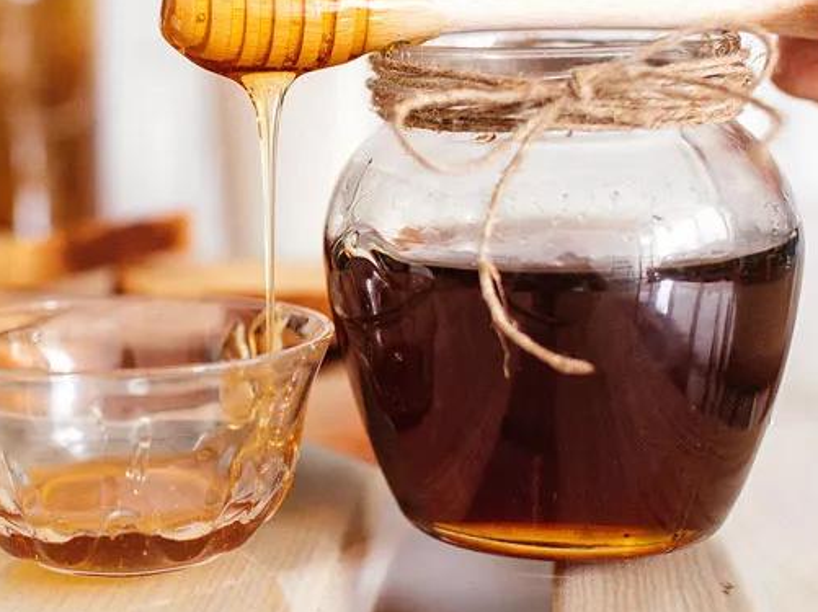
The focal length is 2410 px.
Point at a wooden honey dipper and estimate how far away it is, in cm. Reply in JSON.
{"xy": [422, 10], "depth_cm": 52.3}
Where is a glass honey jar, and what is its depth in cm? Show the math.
Pixel: (577, 291)
Edge pixels: (493, 36), (626, 555)
Apparent size = √((626 - 493)² + (555 - 36)²) = 536 px
True size ≈ 11.5 cm
Distance = focal length · true size / apparent size = 2410 · 11.5 / 536 = 51.7 cm
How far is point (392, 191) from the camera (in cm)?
53.3
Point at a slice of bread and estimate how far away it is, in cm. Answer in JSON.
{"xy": [57, 253], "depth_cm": 80.3}
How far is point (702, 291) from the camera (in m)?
0.507
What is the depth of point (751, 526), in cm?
56.2
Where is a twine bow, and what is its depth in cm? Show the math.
Pixel: (567, 106)
Edge pixels: (420, 162), (776, 54)
Apparent size = √((776 - 420)² + (162 - 54)²) = 372 px
True size ≈ 7.9 cm
Distance = focal length · true size / apparent size = 2410 · 7.9 / 372 = 51.2 cm
